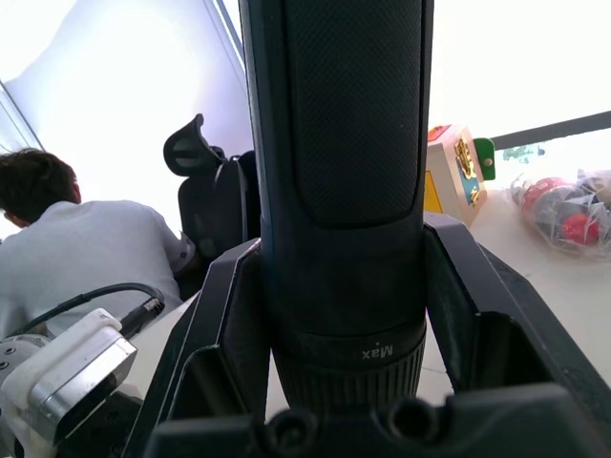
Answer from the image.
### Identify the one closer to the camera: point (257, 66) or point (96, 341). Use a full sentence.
Measured from the camera, the closer of point (257, 66) and point (96, 341) is point (257, 66).

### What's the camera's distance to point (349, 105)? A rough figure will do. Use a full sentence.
Looking through the camera, point (349, 105) is about 6 centimetres away.

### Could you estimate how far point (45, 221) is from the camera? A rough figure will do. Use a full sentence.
The depth of point (45, 221) is 95 centimetres.

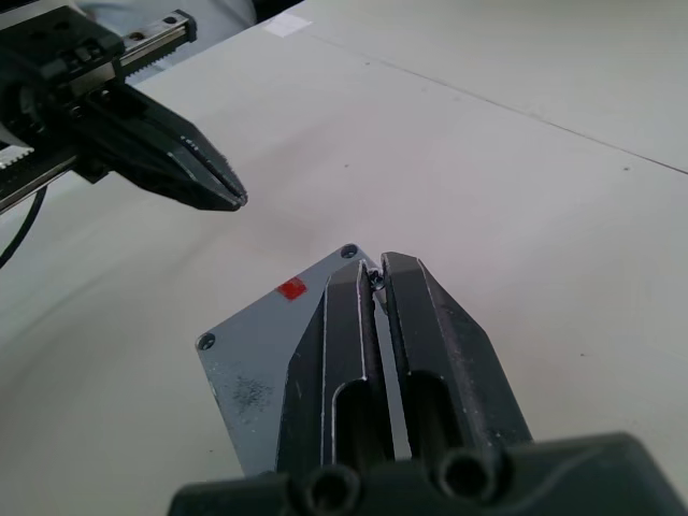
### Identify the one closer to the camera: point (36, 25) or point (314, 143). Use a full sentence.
Measured from the camera, the closer of point (36, 25) and point (314, 143) is point (36, 25).

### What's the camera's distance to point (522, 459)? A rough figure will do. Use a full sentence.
Looking through the camera, point (522, 459) is about 5 centimetres away.

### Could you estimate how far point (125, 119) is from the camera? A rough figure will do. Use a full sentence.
The depth of point (125, 119) is 16 centimetres.

